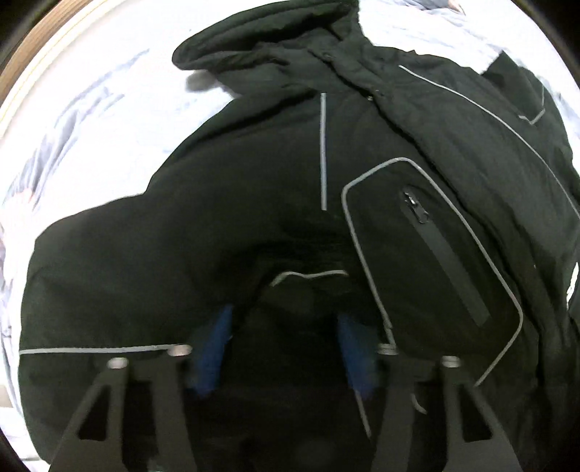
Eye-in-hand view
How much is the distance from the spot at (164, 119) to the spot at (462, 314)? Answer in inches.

14.0

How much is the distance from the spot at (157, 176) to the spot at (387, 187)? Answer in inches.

7.0

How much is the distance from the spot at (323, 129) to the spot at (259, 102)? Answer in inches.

2.3

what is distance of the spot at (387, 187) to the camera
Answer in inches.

5.4

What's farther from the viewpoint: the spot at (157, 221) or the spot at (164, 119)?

spot at (164, 119)

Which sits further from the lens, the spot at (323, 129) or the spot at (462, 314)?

spot at (323, 129)

